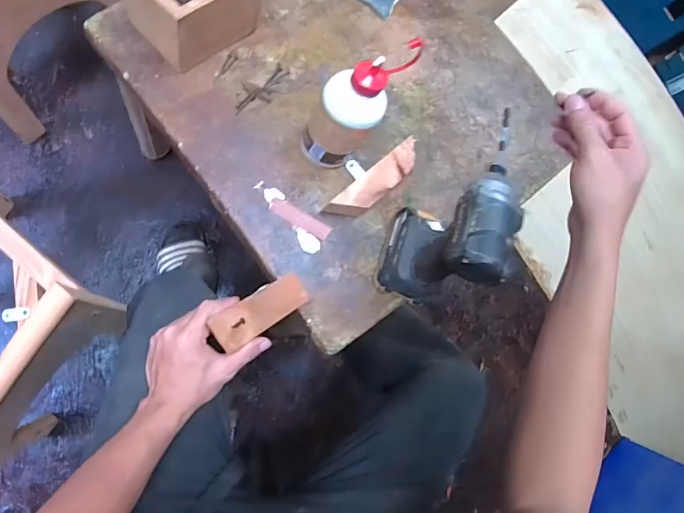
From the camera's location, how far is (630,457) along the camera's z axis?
126.2 centimetres

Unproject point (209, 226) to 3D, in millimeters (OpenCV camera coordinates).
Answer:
(-309, -75, 1099)

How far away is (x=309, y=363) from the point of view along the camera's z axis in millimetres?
1110

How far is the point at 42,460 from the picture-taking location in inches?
35.58

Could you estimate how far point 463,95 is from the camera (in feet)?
2.387

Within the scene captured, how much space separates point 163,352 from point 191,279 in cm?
13.5

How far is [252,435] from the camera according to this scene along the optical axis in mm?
1054

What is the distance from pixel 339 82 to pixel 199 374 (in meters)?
0.347

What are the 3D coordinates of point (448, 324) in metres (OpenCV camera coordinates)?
(0.283, 0.170, 1.236)

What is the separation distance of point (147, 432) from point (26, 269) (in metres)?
0.349

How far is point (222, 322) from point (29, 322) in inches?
8.69

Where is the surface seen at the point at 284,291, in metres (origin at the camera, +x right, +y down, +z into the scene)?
(-0.067, 0.041, 0.562)

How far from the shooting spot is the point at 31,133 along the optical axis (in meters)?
0.998

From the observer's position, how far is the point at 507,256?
0.432 m

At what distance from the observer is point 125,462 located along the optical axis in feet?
1.265

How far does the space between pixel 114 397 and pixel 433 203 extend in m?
0.488

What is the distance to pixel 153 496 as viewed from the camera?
0.457 meters
